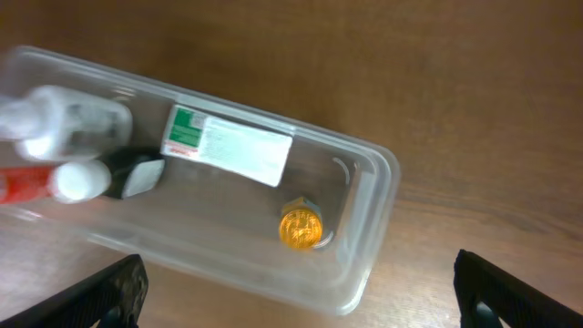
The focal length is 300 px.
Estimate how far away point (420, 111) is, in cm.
31.4
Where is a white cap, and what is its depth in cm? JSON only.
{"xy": [80, 181], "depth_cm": 21.6}
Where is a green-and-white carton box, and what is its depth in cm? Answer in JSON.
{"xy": [228, 144], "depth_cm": 29.1}
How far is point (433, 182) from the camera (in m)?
0.315
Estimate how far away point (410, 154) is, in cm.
31.6
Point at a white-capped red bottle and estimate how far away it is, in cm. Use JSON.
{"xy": [37, 182], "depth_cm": 23.9}
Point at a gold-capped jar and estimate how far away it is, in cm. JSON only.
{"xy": [301, 227], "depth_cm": 26.9}
